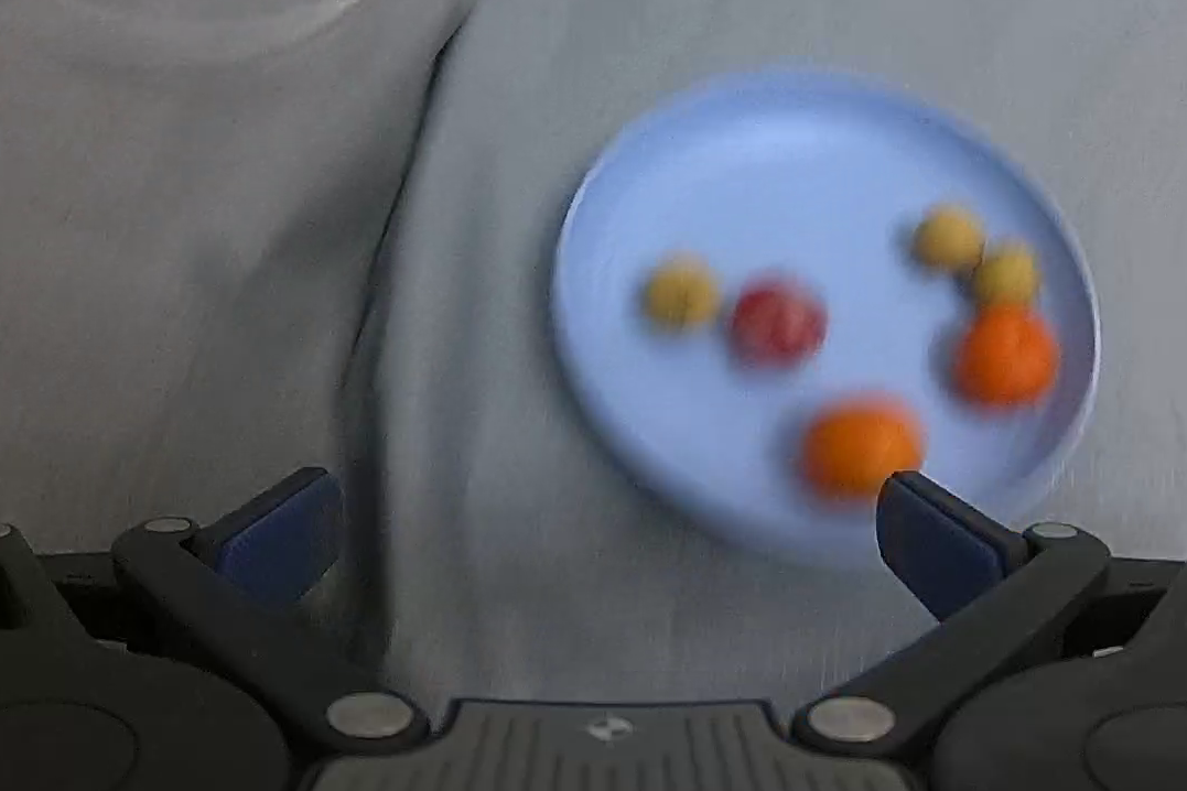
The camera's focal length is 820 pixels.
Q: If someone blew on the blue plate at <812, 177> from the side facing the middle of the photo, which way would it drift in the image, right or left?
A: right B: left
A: A
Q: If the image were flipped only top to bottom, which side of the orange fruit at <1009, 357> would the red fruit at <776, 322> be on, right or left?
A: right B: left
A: B
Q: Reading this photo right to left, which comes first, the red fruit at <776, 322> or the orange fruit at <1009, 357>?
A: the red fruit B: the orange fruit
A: B
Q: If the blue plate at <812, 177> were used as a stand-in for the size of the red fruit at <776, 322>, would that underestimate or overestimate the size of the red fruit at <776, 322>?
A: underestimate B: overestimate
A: B
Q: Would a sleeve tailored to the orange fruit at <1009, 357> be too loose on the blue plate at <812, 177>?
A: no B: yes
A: A
